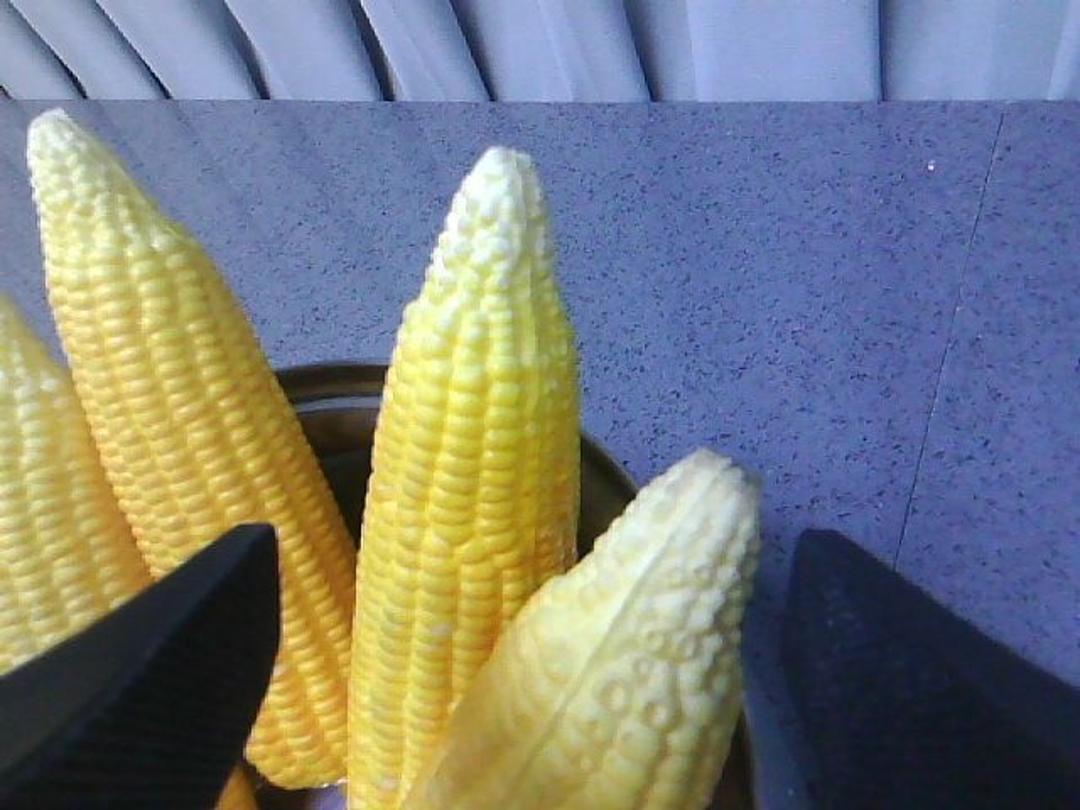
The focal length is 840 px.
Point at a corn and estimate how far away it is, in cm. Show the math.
Position in the image: (469, 515)
Opposite edges: (373, 473), (578, 491)
Apparent span = √((578 − 373)² + (491 − 473)²) = 206 px
Actual span ≈ 4.1 cm
Distance from the camera = focal length × actual span ÷ apparent span = 840 × 4.1 ÷ 206 = 16.7 cm
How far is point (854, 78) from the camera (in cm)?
44.2
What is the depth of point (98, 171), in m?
0.192
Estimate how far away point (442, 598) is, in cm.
16.2
